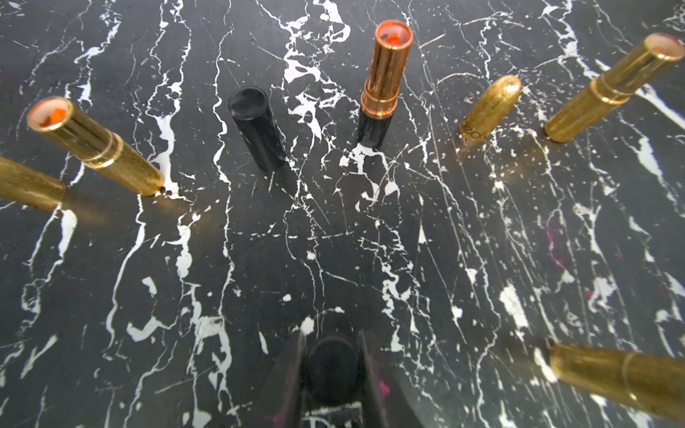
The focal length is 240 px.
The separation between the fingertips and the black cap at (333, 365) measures 0.8 in.
